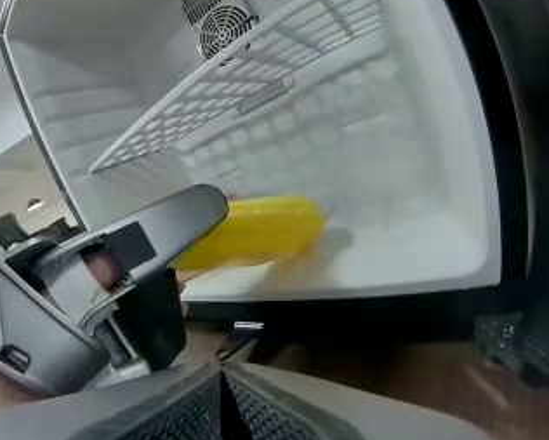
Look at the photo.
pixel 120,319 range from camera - 13 centimeters
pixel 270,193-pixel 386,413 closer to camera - pixel 386,413
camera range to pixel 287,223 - 21 centimeters
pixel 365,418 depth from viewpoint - 7 centimeters
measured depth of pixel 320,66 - 30 centimeters
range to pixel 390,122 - 30 centimeters
